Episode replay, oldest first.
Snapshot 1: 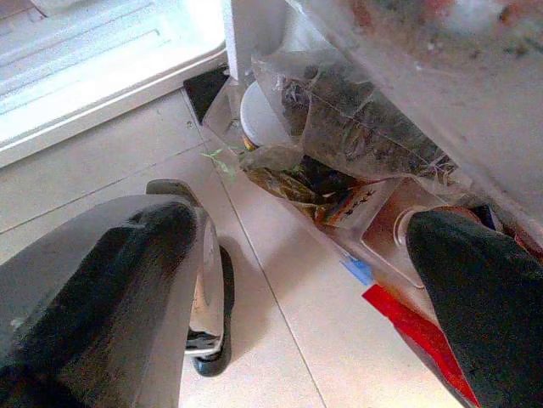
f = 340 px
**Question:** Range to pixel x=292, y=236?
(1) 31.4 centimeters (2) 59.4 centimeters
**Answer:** 2

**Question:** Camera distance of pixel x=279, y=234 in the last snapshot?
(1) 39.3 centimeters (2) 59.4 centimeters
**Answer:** 2

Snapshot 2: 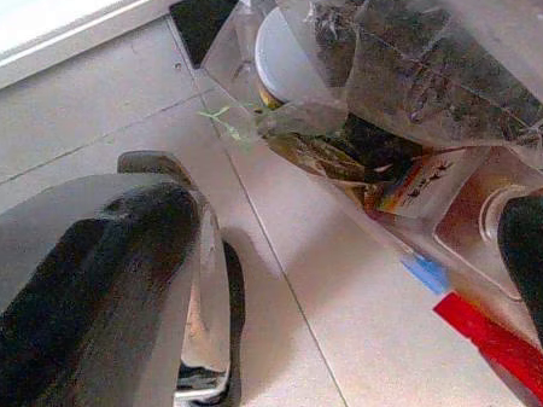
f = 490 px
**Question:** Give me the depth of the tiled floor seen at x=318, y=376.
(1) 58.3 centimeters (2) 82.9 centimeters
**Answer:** 1

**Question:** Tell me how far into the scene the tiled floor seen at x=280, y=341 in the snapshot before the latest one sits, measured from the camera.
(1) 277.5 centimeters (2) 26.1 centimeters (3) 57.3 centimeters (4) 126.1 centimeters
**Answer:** 3

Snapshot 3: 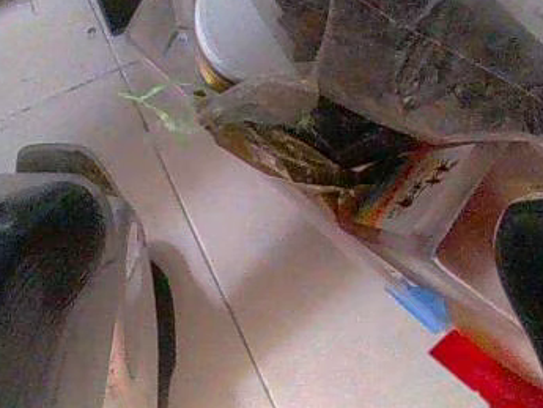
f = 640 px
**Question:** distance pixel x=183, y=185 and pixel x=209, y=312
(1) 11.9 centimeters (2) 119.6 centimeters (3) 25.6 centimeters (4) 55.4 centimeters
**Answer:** 1

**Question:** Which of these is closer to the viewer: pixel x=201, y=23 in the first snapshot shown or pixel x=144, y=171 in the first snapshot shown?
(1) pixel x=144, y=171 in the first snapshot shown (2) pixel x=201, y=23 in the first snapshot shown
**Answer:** 2

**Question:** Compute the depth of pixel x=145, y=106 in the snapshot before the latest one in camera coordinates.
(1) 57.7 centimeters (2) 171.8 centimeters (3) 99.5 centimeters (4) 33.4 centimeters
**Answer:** 1

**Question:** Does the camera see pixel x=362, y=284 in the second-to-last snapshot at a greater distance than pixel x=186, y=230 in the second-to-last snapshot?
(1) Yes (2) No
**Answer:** 1

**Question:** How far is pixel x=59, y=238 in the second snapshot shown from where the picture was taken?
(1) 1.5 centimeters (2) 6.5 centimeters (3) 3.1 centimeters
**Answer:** 2

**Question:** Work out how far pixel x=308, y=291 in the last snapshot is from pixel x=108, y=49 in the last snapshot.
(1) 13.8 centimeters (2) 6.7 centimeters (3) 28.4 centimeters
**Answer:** 3

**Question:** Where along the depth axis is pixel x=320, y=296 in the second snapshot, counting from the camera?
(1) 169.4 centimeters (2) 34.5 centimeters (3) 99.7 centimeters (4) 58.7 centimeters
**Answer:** 4

